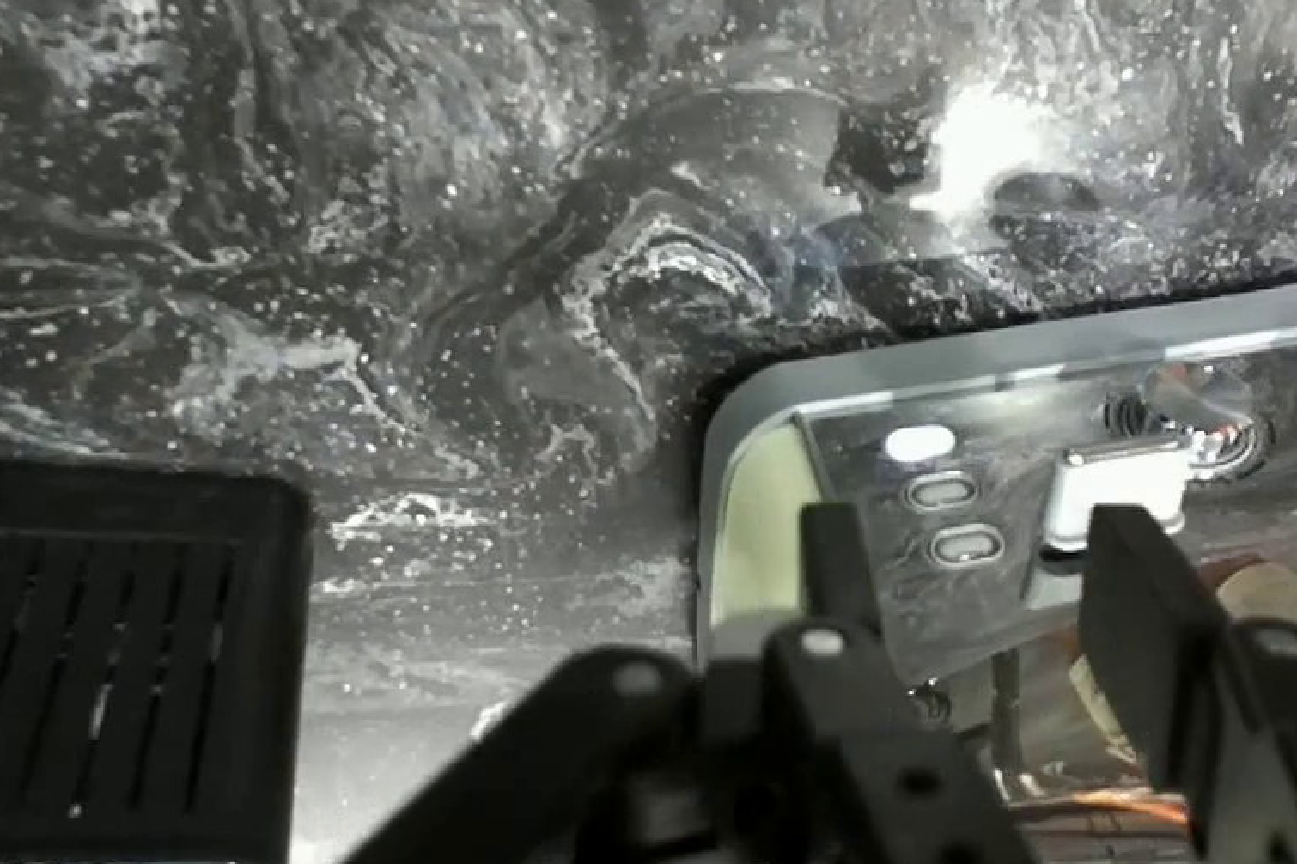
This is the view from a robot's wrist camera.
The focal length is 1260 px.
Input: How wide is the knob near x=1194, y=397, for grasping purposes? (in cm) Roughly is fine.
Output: 2 centimetres
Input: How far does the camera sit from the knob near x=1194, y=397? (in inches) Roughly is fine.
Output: 11 inches
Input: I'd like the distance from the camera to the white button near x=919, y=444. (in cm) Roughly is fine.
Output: 30 centimetres
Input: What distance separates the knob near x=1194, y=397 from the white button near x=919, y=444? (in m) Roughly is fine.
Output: 0.06 metres
